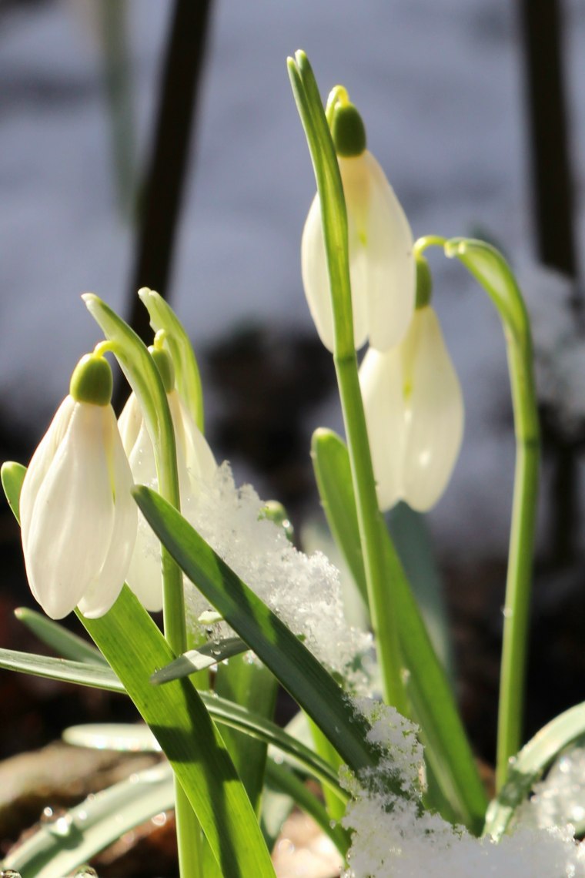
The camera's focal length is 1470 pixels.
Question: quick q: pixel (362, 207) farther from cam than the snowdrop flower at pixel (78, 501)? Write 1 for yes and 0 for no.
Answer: 1

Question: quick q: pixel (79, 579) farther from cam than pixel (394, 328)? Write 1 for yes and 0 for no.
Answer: 0

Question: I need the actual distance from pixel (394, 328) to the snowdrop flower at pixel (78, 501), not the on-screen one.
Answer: about 4.0 cm

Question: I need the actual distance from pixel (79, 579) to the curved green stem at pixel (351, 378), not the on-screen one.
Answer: about 3.5 cm

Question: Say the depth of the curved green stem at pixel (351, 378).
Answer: about 14.2 cm

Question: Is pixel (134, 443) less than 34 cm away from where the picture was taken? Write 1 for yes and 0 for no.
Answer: 1

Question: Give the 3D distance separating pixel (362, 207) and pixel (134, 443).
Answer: about 3.2 cm

